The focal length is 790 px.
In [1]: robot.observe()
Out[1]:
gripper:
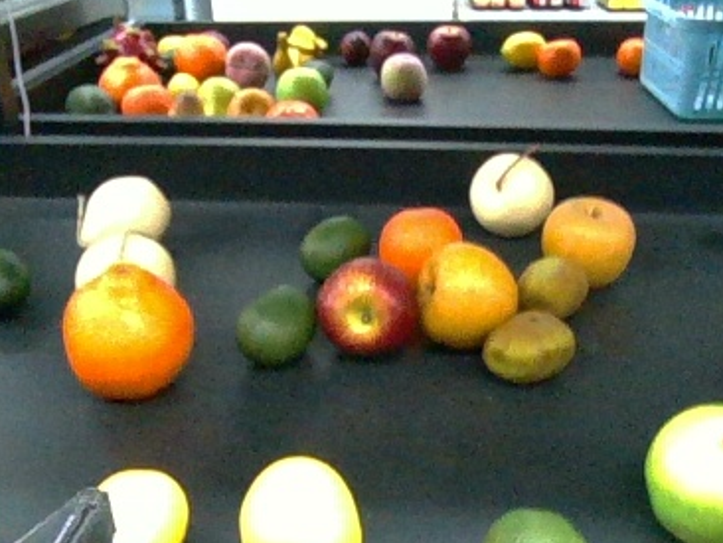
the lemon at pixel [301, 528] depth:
16.4 inches
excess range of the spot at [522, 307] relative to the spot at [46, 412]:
4.2 inches
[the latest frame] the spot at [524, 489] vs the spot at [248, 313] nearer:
the spot at [524, 489]
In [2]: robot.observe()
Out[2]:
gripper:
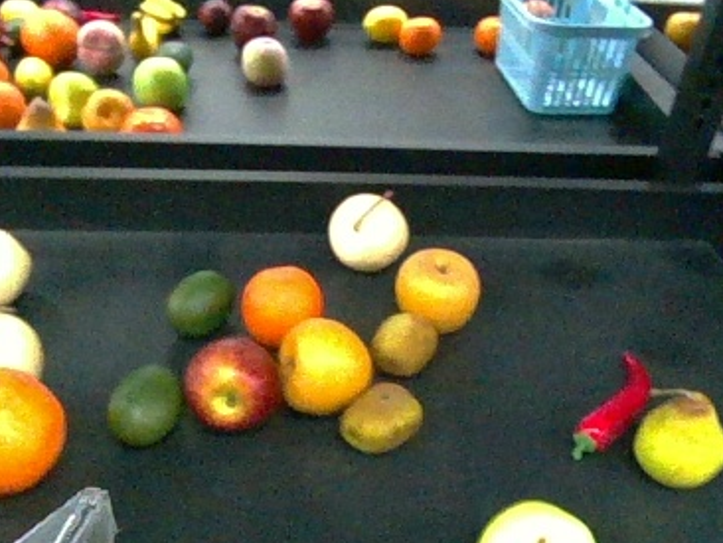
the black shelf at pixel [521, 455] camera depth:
26.8 inches
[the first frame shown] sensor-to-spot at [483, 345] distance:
26.5 inches
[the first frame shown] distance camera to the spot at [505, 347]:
24.9 inches
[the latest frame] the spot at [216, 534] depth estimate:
23.4 inches
